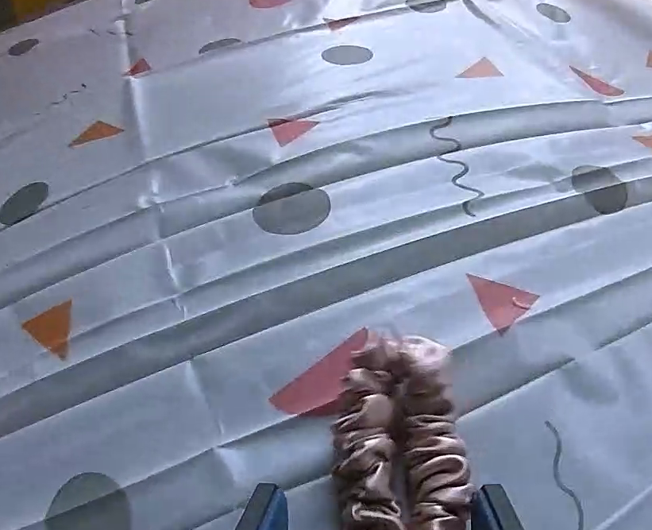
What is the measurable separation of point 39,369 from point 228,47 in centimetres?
24.2

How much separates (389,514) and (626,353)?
0.106m

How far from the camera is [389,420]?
0.119 metres

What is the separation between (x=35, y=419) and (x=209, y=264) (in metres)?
0.085

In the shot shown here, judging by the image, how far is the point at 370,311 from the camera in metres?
0.163

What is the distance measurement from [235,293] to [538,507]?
121mm

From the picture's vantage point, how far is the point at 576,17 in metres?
0.316

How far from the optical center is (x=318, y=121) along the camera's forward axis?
235mm

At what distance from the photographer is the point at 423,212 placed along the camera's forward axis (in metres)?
0.191

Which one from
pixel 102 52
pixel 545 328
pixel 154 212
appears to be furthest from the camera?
pixel 102 52

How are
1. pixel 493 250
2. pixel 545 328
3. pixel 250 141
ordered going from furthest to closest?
pixel 250 141
pixel 493 250
pixel 545 328

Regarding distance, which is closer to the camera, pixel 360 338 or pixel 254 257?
pixel 360 338

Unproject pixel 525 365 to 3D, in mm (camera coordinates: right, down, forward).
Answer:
(65, 31, 147)

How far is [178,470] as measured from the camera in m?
0.130

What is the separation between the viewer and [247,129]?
0.235m

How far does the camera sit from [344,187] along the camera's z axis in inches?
7.97

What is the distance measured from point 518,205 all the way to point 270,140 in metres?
0.116

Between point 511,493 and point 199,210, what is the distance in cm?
15.8

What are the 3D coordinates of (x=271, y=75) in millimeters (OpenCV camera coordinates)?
(-33, -113, 273)

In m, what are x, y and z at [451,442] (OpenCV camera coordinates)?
(0.032, 0.044, 0.114)

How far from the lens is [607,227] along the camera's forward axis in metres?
0.186

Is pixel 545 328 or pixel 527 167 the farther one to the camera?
pixel 527 167

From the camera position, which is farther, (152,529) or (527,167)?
(527,167)
